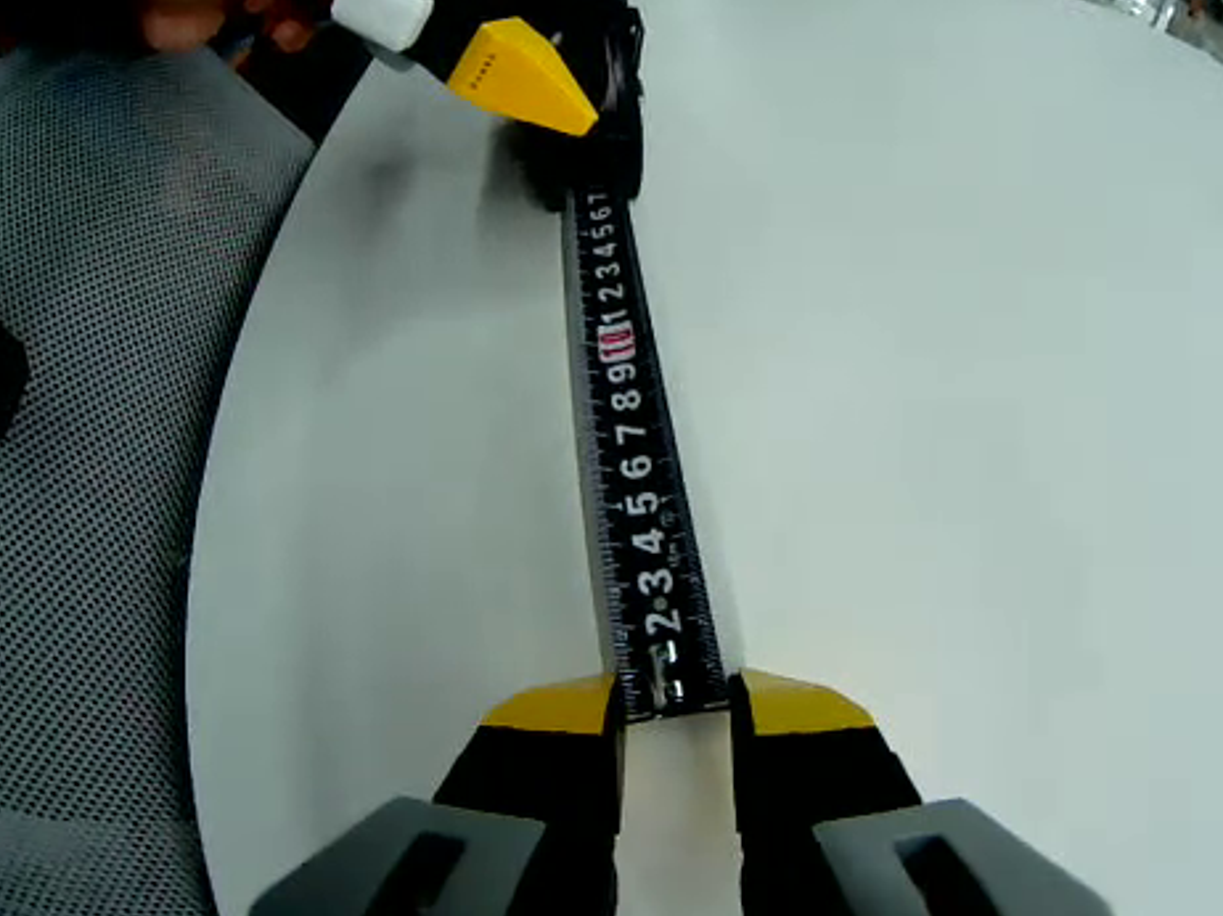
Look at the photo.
Input: The tape measure at (649, 581): how wide (inches)? Just the number.
Output: 0.9
